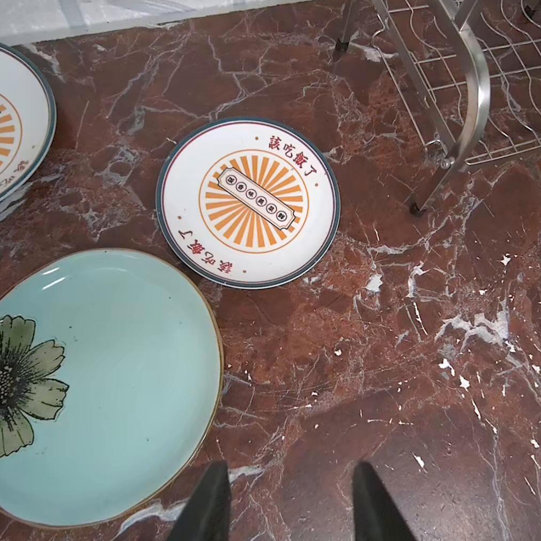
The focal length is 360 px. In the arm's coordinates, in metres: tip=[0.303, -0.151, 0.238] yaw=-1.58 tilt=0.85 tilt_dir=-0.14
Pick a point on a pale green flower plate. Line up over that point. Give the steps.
Pale green flower plate: pixel (86, 387)
Going straight down, the gripper lands at: (256, 445)
Error right in the image ≈ -0.141 m
Error up in the image ≈ 0.043 m
Image right, in the arm's axes = (cos(yaw), sin(yaw)) = (cos(-1.58), sin(-1.58)) = (-0.009, -1.000)
Image up, in the arm's axes = (-sin(yaw), cos(yaw)) = (1.000, -0.009)
Move = error right × image right + error up × image up = -0.141 × (-0.009, -1.000) + 0.043 × (1.000, -0.009) = (0.044, 0.141) m
Target = tip + move = (0.303, -0.151) + (0.044, 0.141) = (0.347, -0.010) m
Length of the move = √(0.044² + 0.141²) = 0.148 m
Lined up before the move (within 0.02 m)? 0.148 ≥ 0.02, so no
